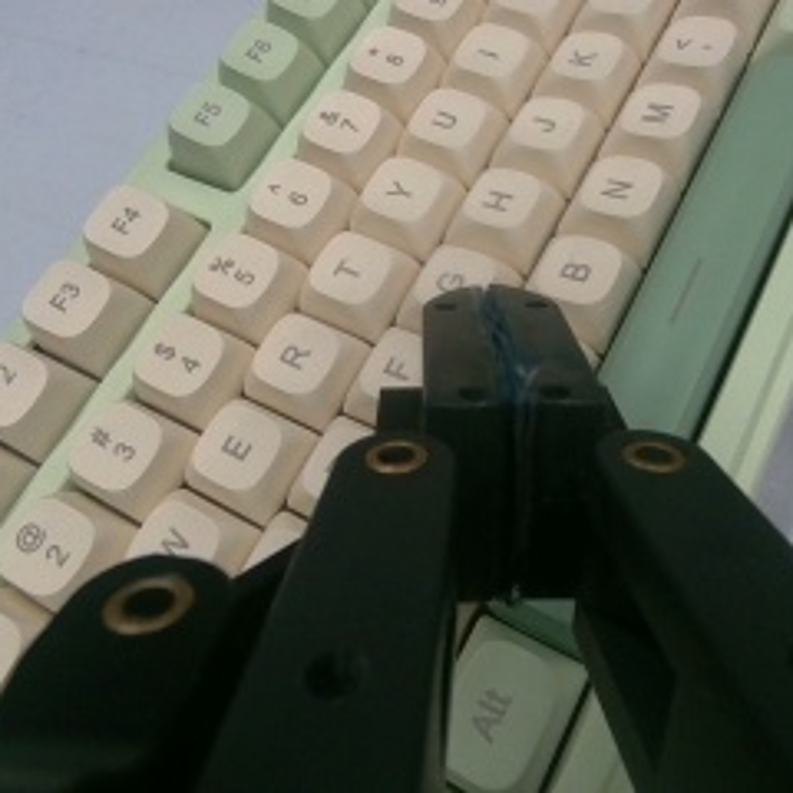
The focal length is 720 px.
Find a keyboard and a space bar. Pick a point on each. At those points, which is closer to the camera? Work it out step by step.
Keyboard: at (603, 153), depth ≈ 13.5 cm
Space bar: at (682, 325), depth ≈ 11.5 cm
Depths: 11.5 < 13.5
Closer: space bar
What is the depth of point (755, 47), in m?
0.14
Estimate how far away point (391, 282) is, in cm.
13.0
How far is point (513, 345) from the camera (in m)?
0.09
